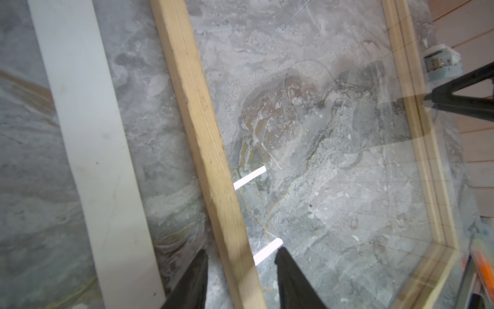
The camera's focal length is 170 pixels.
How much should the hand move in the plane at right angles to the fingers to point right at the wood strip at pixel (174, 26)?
3.7cm to the left and 10.7cm up to line up with the wood strip at pixel (174, 26).
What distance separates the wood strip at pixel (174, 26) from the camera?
About 9.8cm from the camera.
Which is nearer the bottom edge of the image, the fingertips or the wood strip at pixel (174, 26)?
The fingertips are nearer the bottom of the image than the wood strip at pixel (174, 26).
